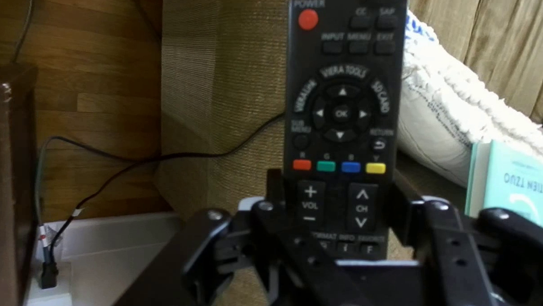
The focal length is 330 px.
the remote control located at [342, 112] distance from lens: 144 mm
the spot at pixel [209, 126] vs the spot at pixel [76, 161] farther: the spot at pixel [76, 161]
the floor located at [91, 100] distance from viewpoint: 883 mm
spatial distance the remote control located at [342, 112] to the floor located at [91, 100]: 909 mm
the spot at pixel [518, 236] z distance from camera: 106 mm
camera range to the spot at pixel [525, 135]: 490 mm
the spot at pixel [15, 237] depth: 283 mm
